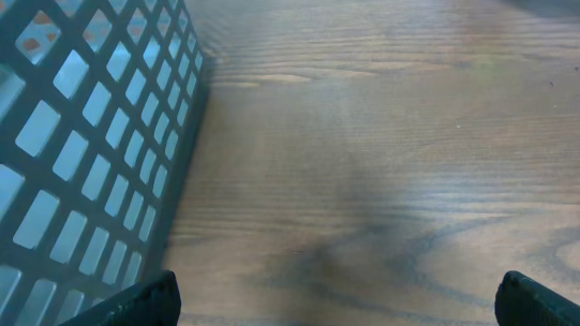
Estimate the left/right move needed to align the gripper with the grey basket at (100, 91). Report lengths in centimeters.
Left by 14.0 cm
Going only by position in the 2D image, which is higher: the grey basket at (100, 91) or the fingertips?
The grey basket at (100, 91)
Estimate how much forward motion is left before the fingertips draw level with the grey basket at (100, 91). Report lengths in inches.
5.2 in
